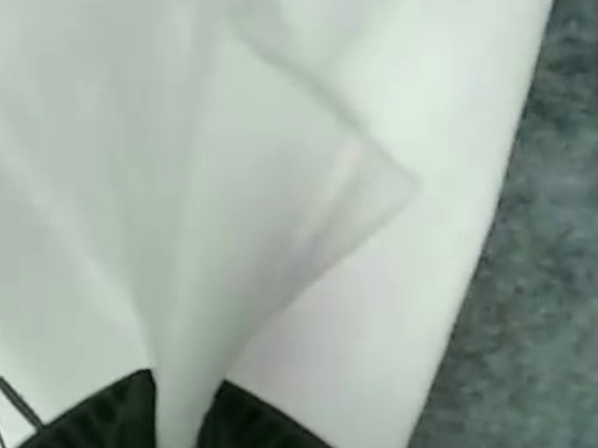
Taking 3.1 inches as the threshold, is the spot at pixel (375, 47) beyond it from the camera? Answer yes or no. Yes
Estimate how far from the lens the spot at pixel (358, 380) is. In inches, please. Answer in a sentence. The camera is separated from the spot at pixel (358, 380) by 6 inches.
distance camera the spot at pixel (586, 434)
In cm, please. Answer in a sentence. The estimated depth of the spot at pixel (586, 434) from the camera is 16 centimeters.
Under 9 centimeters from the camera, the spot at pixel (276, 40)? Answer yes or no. No
